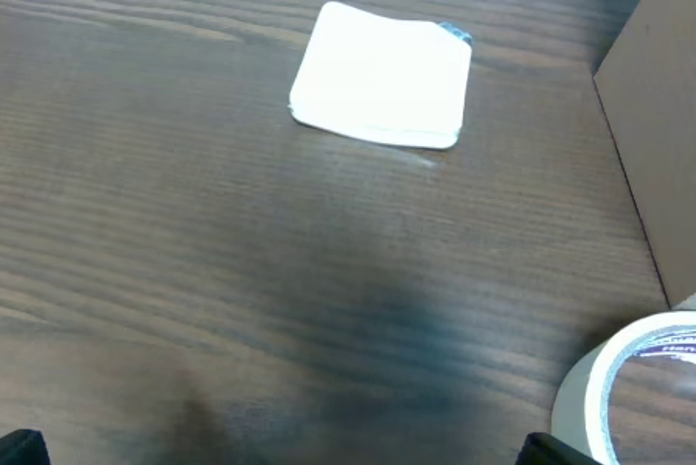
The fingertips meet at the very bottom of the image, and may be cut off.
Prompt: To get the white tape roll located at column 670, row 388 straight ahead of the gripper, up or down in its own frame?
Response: Down.

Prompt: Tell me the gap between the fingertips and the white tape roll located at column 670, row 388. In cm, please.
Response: 16.8 centimeters.

